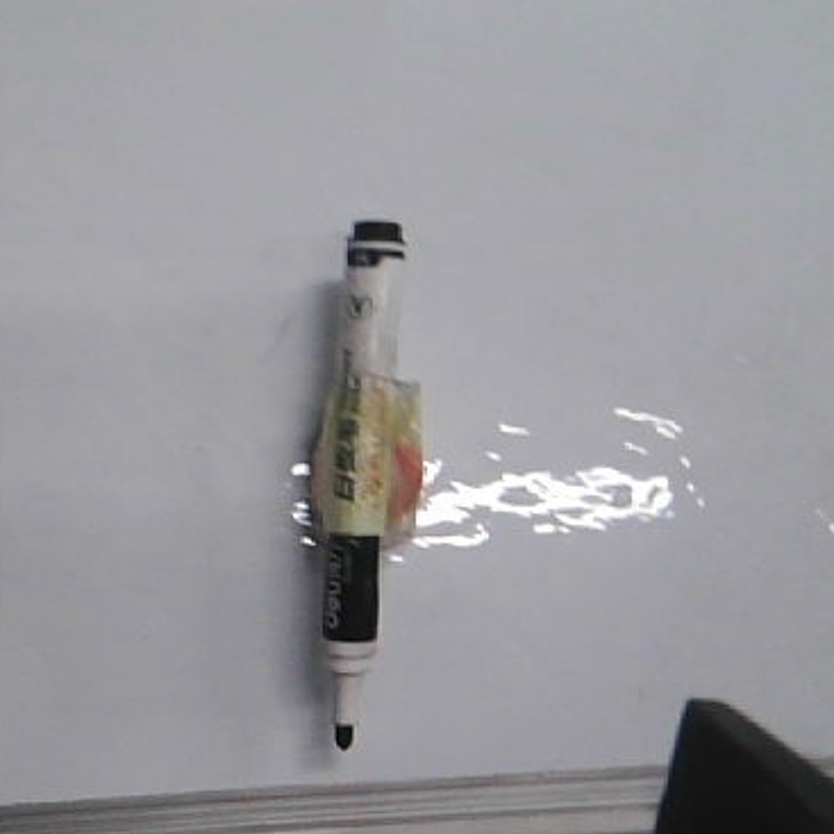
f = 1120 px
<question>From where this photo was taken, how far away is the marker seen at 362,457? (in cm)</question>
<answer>It's 27.9 centimeters away.</answer>
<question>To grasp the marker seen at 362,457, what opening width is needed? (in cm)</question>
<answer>That'd be about 1.5 centimeters.</answer>
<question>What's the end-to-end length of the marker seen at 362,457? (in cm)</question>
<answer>That's around 13.5 centimeters.</answer>
